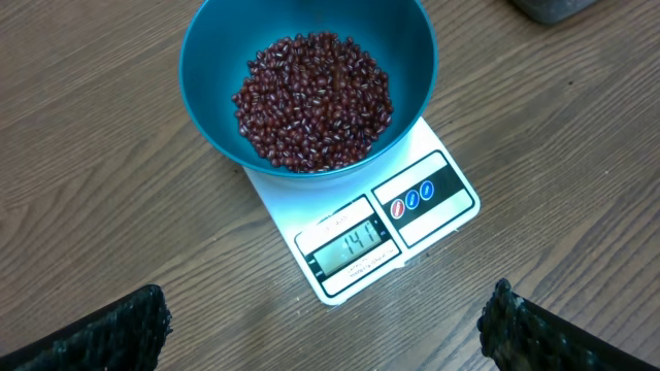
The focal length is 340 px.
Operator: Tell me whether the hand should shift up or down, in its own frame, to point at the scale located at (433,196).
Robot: down
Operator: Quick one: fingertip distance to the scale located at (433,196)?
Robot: approx. 8 inches
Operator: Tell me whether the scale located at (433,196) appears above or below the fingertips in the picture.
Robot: above
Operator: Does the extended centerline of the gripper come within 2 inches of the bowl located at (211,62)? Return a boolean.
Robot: false
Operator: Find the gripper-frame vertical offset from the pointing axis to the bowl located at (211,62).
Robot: up: 2 inches
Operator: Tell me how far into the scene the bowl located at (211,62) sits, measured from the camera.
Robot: approx. 10 inches
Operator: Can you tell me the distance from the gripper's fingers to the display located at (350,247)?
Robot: approx. 7 inches
